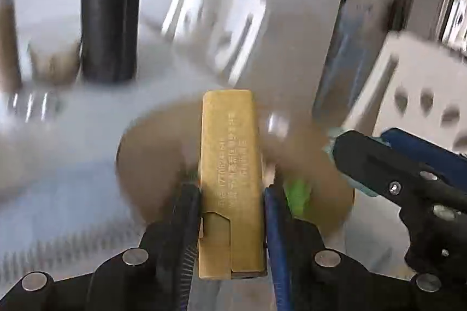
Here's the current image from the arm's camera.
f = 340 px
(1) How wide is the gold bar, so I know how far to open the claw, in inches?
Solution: 0.9 inches
